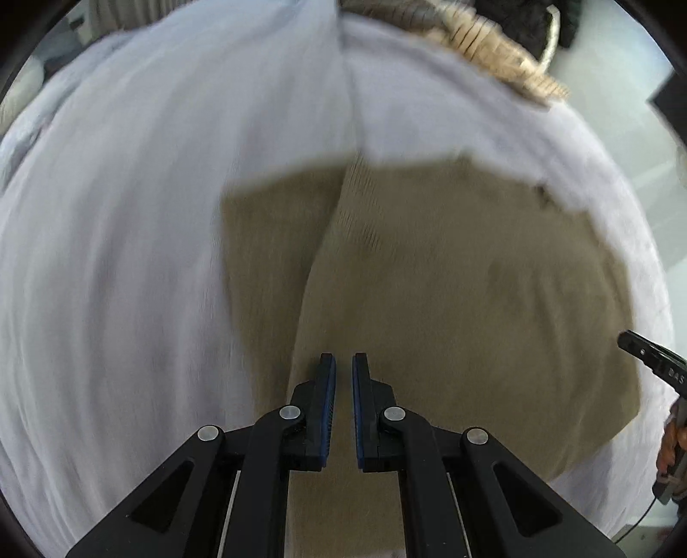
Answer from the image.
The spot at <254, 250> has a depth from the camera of 0.18 meters.
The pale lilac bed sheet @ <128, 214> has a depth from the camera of 0.17 meters.
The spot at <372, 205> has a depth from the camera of 0.20 meters.
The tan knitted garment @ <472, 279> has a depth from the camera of 0.19 meters.
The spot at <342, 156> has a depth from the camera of 0.22 meters.
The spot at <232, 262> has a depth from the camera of 0.17 meters.
